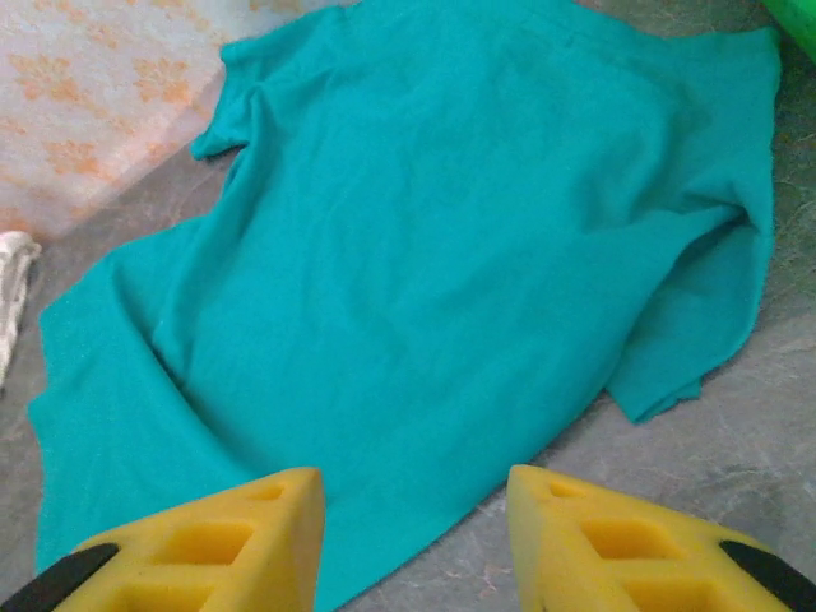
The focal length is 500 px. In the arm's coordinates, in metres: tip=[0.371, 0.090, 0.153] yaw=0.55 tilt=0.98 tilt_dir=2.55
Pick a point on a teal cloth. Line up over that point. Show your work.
Teal cloth: at (491, 213)
Where the gripper would land: (591, 501)
Error right in the image ≈ -0.032 m
Error up in the image ≈ 0.144 m
Image right, in the arm's axes = (cos(yaw), sin(yaw)) = (cos(0.55), sin(0.55)) = (0.853, 0.523)
Image up, in the arm's axes = (-sin(yaw), cos(yaw)) = (-0.523, 0.853)
Move = error right × image right + error up × image up = -0.032 × (0.853, 0.523) + 0.144 × (-0.523, 0.853) = (-0.103, 0.106) m
Target = tip + move = (0.371, 0.090) + (-0.103, 0.106) = (0.268, 0.196) m
Length of the move = √((-0.103)² + 0.106²) = 0.148 m
Lined up already (within 0.02 m)? 0.148 ≥ 0.02, so no
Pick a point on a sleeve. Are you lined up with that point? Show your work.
Sleeve: at (282, 58)
Where the gripper would land: (591, 501)
Error right in the image ≈ -0.198 m
Error up in the image ≈ 0.348 m
Image right, in the arm's axes = (cos(yaw), sin(yaw)) = (cos(0.55), sin(0.55)) = (0.853, 0.523)
Image up, in the arm's axes = (-sin(yaw), cos(yaw)) = (-0.523, 0.853)
Move = error right × image right + error up × image up = -0.198 × (0.853, 0.523) + 0.348 × (-0.523, 0.853) = (-0.351, 0.193) m
Target = tip + move = (0.371, 0.090) + (-0.351, 0.193) = (0.020, 0.283) m
Length of the move = √((-0.351)² + 0.193²) = 0.401 m
Lined up (within 0.02 m)? 0.401 ≥ 0.02, so no
